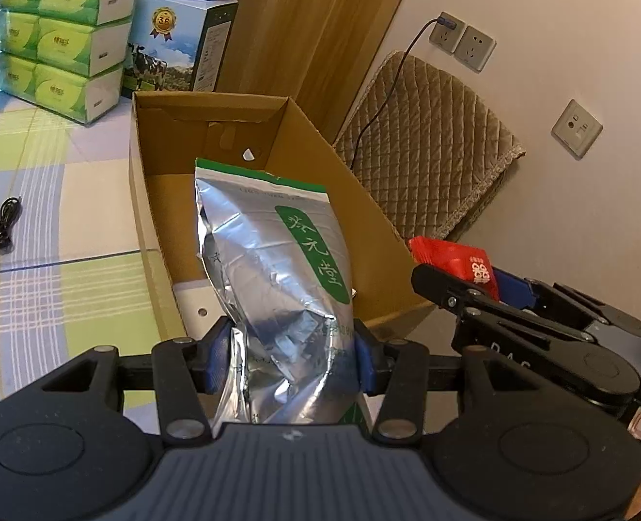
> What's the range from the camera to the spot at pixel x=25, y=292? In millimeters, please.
283 millimeters
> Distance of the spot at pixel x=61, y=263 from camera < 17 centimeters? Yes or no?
No
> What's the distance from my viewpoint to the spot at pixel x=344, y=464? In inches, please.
2.1 inches
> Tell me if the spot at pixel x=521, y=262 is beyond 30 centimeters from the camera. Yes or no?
Yes
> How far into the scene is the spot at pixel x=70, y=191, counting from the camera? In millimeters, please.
382 millimeters
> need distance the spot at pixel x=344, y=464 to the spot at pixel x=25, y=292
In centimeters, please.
38.4 centimeters
